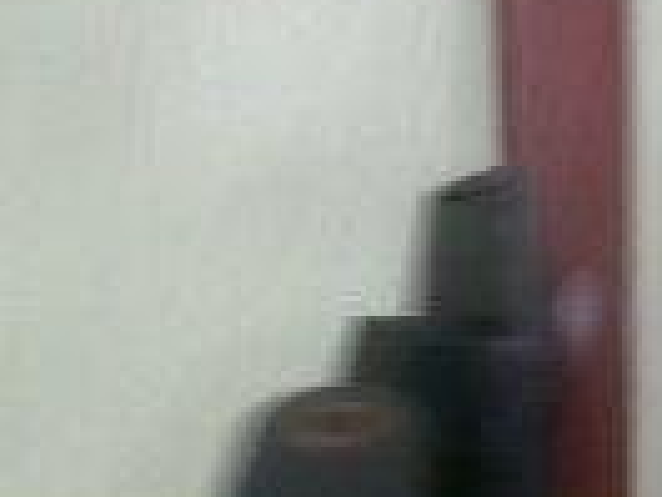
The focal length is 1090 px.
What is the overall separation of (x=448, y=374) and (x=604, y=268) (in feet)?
0.12

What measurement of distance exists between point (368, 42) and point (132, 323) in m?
0.04

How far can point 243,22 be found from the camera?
13.6 cm

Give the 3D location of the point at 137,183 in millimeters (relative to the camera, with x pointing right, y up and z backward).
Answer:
(-21, 7, -134)

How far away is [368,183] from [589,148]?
0.03 meters

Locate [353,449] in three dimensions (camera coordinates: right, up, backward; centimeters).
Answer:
(0.2, -1.4, -7.5)

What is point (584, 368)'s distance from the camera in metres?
0.11

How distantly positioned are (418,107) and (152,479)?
2.07 inches

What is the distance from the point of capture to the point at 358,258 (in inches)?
5.08

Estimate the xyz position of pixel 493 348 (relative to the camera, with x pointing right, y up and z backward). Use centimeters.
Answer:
(1.2, -0.7, -8.0)

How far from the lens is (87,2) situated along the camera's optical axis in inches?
5.45

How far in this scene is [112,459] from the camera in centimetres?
12.8

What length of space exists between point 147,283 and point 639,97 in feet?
0.20

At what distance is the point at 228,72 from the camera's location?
13.5cm

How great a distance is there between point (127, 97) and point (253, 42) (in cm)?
1.6

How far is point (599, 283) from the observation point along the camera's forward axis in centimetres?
11.1

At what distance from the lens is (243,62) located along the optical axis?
0.443ft

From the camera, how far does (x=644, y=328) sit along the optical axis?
0.388 ft
